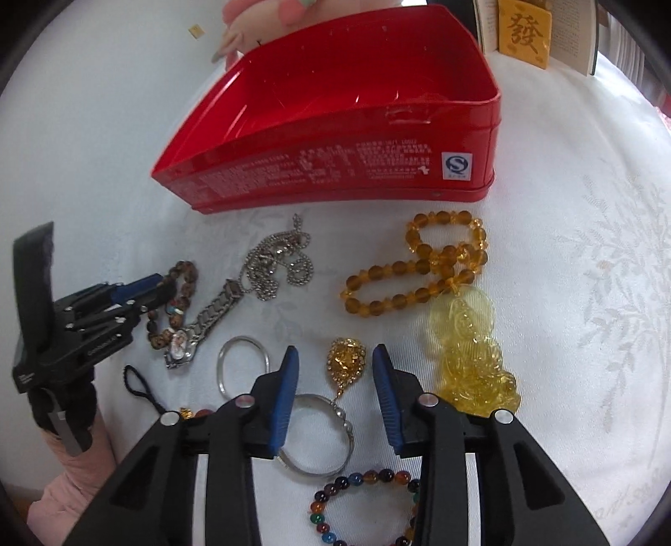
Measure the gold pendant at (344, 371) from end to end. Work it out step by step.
Physical span ≈ 2.9 cm
Edge pixels: (343, 392), (348, 338)
Span in the image = √((348 - 343)² + (392 - 338)²) = 54 px
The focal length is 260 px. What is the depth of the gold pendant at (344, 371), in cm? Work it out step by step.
Depth = focal length · physical span / span in the image = 260 · 2.9 / 54 = 14.0 cm
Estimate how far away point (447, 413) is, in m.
0.065
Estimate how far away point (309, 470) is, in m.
0.116
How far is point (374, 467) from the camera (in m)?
0.106
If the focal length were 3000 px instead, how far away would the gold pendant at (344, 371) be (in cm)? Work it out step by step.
Depth = focal length · physical span / span in the image = 3000 · 2.9 / 54 = 161.1 cm
